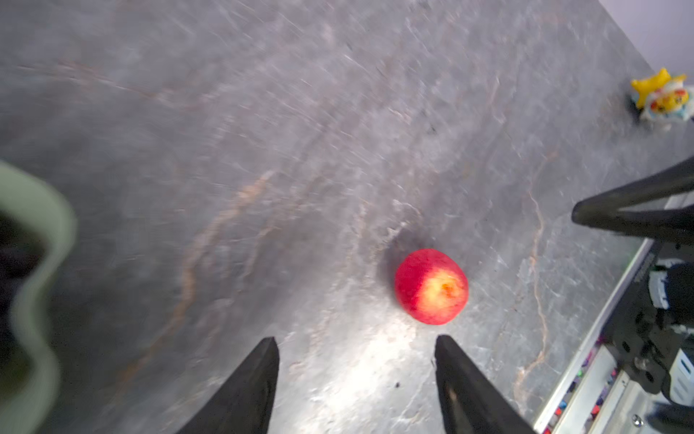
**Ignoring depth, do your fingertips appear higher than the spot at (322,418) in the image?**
Yes.

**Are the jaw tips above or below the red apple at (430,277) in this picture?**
In the picture, the jaw tips are below the red apple at (430,277).

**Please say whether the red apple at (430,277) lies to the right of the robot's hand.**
Yes

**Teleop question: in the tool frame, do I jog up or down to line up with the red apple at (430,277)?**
Go down.

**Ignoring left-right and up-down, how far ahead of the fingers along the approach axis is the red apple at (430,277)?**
It's 2.7 in.

